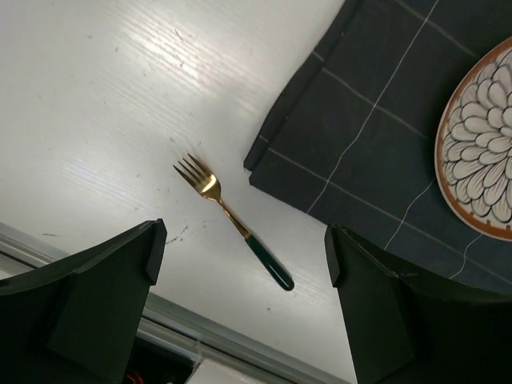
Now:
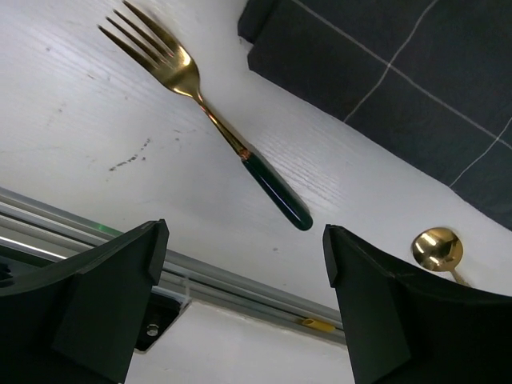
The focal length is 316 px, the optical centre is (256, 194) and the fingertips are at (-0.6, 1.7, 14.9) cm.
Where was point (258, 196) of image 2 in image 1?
[256, 265]
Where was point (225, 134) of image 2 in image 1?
[234, 222]
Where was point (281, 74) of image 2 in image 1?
[268, 186]
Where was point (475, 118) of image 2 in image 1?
[385, 208]
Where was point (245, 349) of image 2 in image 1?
out of view
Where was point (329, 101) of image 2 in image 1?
[296, 201]
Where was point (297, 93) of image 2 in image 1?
[277, 197]
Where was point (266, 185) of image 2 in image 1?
[260, 256]
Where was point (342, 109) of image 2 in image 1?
[305, 205]
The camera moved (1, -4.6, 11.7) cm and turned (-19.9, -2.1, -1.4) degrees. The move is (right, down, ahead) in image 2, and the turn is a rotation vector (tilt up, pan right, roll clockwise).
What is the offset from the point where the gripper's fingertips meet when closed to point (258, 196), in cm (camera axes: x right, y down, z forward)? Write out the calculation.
In image 1: (256, 265)
Lens distortion: small
With the camera's turn undone = (256, 265) rotated by (19.9, 2.1, 1.4) degrees = (267, 154)
Shift in y = 154 − 196 = -42 px
Pixels from centre = 154 − 194 = -40 px
Depth = (focal length × move down − pixels from centre × move ahead) / shift = (316 × (-4.6) − (-40) × 11.7) / (-42) = (-1453.6 − (-468)) / (-42) = -985.6 / (-42) = 23.5 cm
Right of the camera = (x − centre x) × depth / focal length = (258 − 256) × 23.5 / 316 = 0.1 cm
Down from the camera = (y − centre y) × depth / focal length = (196 − 194) × 23.5 / 316 = 0.1 cm
From the fingertips = (right, down, depth) − fingertips = (0.1, 0.1, 23.5) − (-0.6, 1.7, 14.9) = (0.7, -1.6, 8.6) cm
If I closed now, would that point be between the fingertips? no
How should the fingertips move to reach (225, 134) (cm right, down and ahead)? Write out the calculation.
In image 1: (234, 222)
Lens distortion: small
With the camera's turn undone = (234, 222) rotated by (19.9, 2.1, 1.4) degrees = (246, 110)
Shift in y = 110 − 134 = -24 px
Pixels from centre = 110 − 194 = -84 px
Depth = (focal length × move down − pixels from centre × move ahead) / shift = (316 × (-4.6) − (-84) × 11.7) / (-24) = (-1453.6 − (-982.8)) / (-24) = -470.8 / (-24) = 19.6 cm
Right of the camera = (x − centre x) × depth / focal length = (225 − 256) × 19.6 / 316 = -1.9 cm
Down from the camera = (y − centre y) × depth / focal length = (134 − 194) × 19.6 / 316 = -3.7 cm
From the fingertips = (right, down, depth) − fingertips = (-1.9, -3.7, 19.6) − (-0.6, 1.7, 14.9) = (-1.3, -5.4, 4.7) cm
If I closed now, would that point be between the fingertips? no
